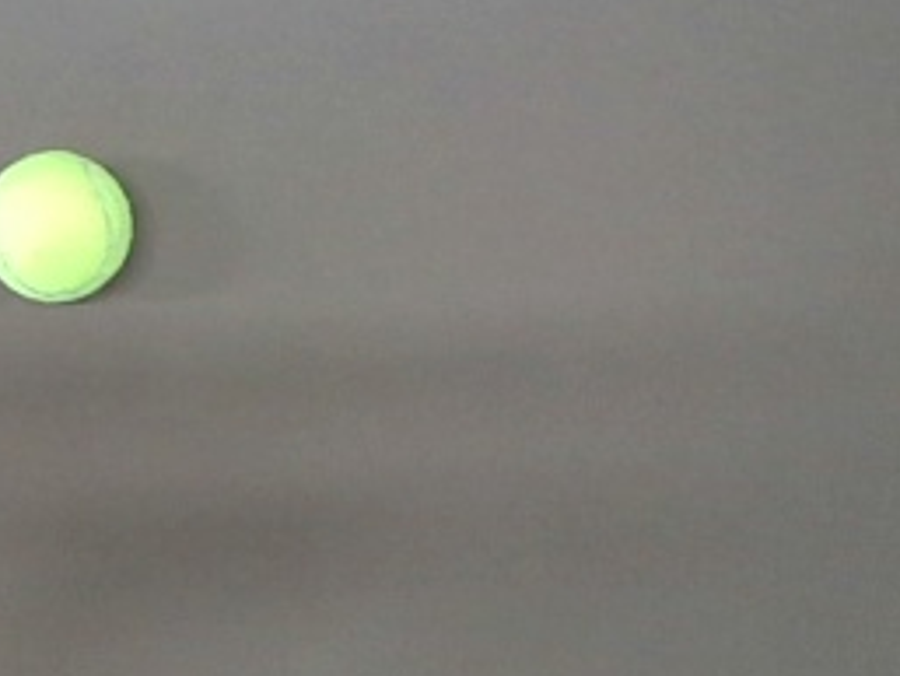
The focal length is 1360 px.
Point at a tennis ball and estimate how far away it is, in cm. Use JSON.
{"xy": [54, 211], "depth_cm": 58.3}
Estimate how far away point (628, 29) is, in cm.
61.1
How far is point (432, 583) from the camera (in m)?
0.665
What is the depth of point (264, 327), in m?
0.640
